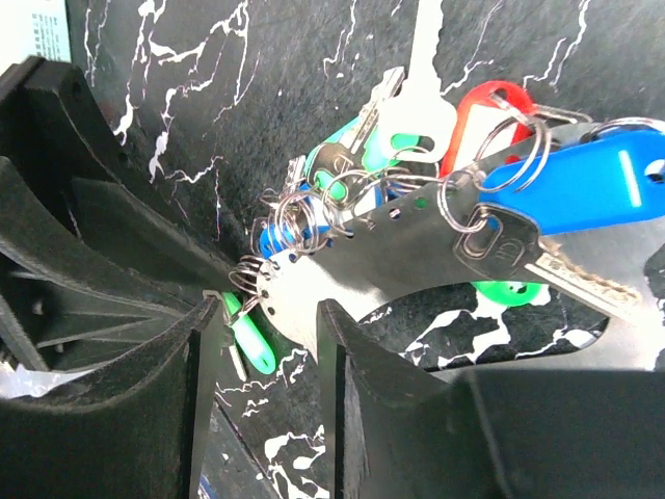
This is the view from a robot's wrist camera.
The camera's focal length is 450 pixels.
Question: How far back from the lens is the surface at (145,138) (mm)? Return JSON.
Answer: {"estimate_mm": 243}

Question: How far back from the lens is the surface at (293,304) (mm)? Return JSON.
Answer: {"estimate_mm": 194}

Question: How far back from the lens is the surface at (115,77) (mm)? Return JSON.
Answer: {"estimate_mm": 245}

Question: How far back from the lens is the surface at (198,199) (mm)? Return JSON.
Answer: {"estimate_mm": 228}

Question: How far back from the lens is the surface at (124,362) (mm)? Return JSON.
Answer: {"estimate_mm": 87}

Question: How far back from the lens is the surface at (585,314) (mm)? Return JSON.
Answer: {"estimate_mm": 141}

